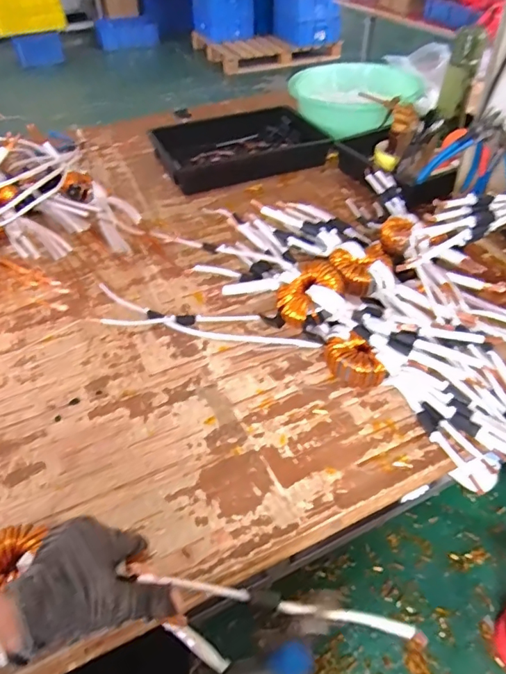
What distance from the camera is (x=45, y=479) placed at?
53.0 centimetres

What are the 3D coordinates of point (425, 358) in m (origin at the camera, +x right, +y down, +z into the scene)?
(0.213, 0.026, 0.591)

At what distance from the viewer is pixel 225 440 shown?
1.856 feet

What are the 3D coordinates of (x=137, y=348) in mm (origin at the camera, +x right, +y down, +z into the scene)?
(-163, 16, 678)

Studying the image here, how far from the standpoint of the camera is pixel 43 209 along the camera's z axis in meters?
0.952

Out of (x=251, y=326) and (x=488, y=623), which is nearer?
(x=251, y=326)

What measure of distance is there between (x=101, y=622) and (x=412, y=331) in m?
0.457

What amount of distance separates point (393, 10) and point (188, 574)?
8.446 ft

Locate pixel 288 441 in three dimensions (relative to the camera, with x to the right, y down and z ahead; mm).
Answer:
(41, 123, 564)

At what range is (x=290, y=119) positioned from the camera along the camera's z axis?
120.5cm

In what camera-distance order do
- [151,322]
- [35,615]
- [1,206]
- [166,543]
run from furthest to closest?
1. [1,206]
2. [151,322]
3. [166,543]
4. [35,615]

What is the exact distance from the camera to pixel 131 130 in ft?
4.047

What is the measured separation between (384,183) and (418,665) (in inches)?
38.04

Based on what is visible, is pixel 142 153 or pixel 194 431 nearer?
pixel 194 431

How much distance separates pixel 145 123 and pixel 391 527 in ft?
3.959

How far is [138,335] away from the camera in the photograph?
69.7 centimetres

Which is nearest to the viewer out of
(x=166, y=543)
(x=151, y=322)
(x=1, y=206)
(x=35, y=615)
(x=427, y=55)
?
(x=35, y=615)

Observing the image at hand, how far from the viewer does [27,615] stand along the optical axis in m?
0.344

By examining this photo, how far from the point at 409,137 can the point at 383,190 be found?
0.156 m

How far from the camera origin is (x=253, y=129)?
120.8cm

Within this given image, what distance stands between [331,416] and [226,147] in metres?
0.795

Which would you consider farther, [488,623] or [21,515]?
[488,623]

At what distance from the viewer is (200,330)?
2.307 ft
